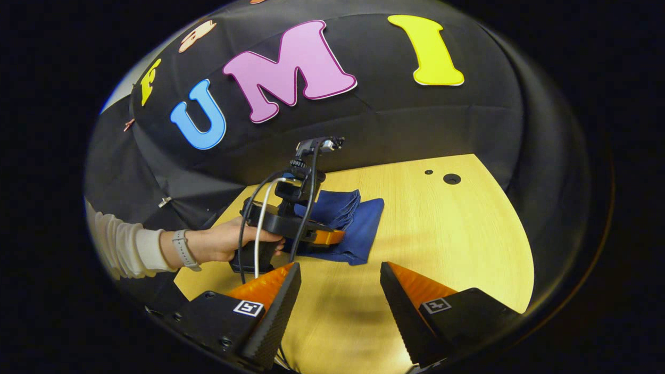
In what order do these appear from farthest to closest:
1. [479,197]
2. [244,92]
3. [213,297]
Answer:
1. [244,92]
2. [479,197]
3. [213,297]

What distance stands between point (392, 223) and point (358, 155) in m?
0.29

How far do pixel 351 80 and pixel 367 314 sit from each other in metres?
0.57

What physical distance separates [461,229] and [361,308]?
0.861 feet

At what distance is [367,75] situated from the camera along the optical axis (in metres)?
0.33

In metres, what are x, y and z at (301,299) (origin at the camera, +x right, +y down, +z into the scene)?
(-0.063, 0.254, 0.267)

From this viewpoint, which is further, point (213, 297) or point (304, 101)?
point (304, 101)

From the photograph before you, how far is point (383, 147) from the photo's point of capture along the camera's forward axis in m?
0.51

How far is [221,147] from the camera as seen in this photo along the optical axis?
23.61 inches

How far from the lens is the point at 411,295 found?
3.09 inches

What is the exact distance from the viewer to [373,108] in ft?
1.33

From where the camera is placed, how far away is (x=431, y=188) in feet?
1.30

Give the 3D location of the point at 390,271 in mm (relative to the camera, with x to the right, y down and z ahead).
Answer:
(48, 79, 118)

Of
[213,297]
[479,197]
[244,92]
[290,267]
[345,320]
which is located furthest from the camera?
[244,92]

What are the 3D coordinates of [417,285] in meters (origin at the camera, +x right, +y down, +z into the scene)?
(0.060, 0.078, 0.089)

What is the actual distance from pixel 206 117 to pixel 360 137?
23.63 inches

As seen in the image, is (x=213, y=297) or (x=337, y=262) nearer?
(x=213, y=297)

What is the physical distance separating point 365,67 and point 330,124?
0.22 m

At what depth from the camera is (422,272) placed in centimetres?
23.6

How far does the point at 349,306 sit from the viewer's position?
229 millimetres

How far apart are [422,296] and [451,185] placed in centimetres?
40.2

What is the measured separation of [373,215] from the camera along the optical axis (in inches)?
14.88
